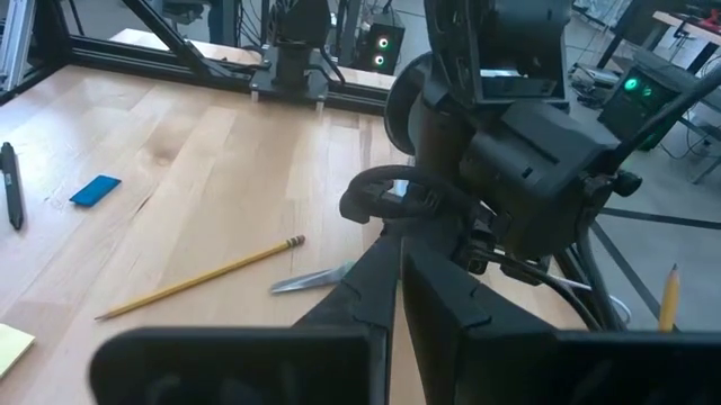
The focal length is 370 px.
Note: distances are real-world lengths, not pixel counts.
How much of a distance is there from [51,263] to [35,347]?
79 mm

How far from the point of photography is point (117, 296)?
0.30 m

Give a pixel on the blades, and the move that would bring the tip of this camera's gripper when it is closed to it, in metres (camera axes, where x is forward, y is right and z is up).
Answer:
(317, 279), offset (0.244, -0.052, -0.059)

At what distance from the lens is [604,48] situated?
358.9 cm

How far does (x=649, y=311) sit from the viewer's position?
1.52 meters

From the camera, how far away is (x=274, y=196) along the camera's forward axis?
43.2cm

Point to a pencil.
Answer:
(670, 295)

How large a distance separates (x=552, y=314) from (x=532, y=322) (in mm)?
370

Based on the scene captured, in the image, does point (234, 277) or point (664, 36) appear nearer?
point (234, 277)

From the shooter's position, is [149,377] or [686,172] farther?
[686,172]

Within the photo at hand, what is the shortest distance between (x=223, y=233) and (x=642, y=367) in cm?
37.9

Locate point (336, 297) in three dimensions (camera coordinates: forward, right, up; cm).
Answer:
(6.9, -0.4, -1.9)

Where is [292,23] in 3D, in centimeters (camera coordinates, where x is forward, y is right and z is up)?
(51.7, -9.6, 25.1)

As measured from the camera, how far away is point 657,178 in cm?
240.5

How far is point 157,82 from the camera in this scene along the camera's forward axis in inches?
22.81

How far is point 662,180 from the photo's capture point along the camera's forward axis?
2390 millimetres

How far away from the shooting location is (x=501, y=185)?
0.20 metres

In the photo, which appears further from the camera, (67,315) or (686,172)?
(686,172)

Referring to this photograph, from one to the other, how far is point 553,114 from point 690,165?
3350mm
